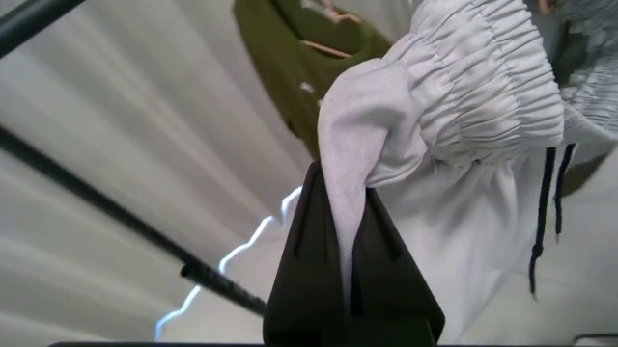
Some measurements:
<question>Checking: how far is point (201, 120) from my camera right now? Roughly is fine.</question>
<answer>approx. 110 cm</answer>
<question>Could you estimate how far point (234, 129) is from the camera? Roughly is fine.</question>
<answer>approx. 119 cm</answer>
<question>Let me know the depth of point (220, 141). Roughly is fine.</question>
<answer>approx. 118 cm</answer>
<question>How far away from the viewer does point (226, 43) sit? Roughly is fine.</question>
<answer>approx. 103 cm</answer>
